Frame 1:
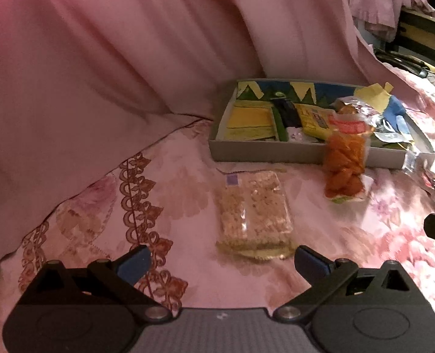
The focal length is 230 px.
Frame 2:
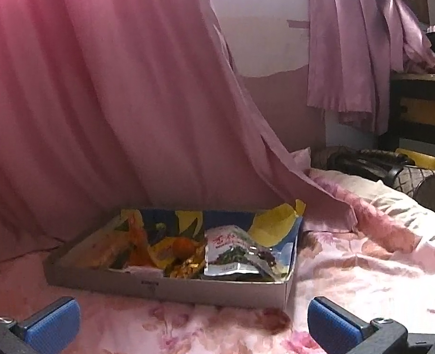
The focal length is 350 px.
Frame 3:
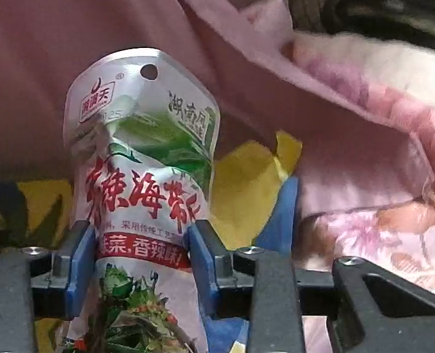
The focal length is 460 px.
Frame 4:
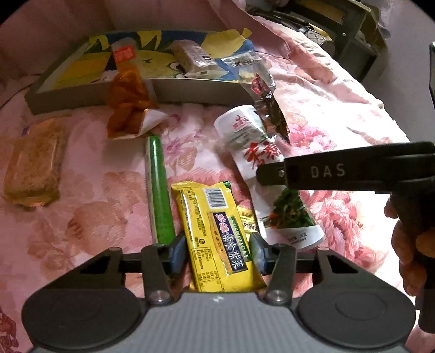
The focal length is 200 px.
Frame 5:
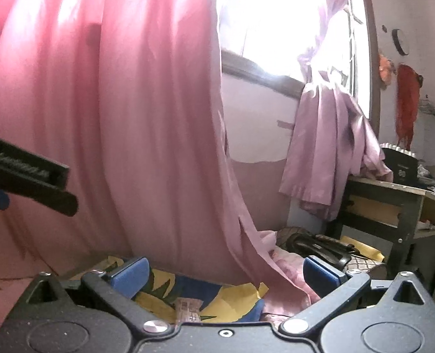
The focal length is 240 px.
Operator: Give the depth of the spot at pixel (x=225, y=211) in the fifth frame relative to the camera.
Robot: Approximately 472mm.
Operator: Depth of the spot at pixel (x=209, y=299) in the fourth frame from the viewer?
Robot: Maybe 58mm.
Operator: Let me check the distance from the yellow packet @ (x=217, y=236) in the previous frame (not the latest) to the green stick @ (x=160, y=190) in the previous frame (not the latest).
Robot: Around 62mm.
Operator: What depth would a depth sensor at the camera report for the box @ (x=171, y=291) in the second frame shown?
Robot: Roughly 416mm.
